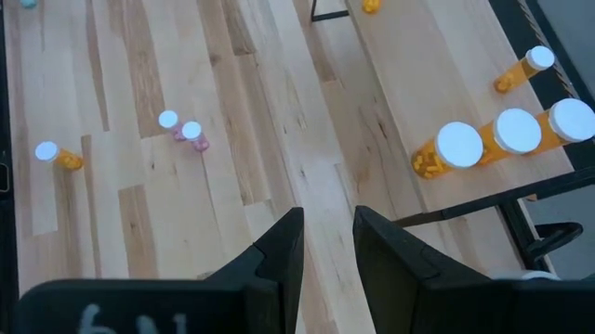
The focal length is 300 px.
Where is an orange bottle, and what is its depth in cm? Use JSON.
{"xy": [567, 122], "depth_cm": 29.8}
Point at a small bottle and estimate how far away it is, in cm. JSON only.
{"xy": [451, 152], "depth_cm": 27.9}
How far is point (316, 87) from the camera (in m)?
0.526
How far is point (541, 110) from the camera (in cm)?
37.6
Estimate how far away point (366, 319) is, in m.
0.430
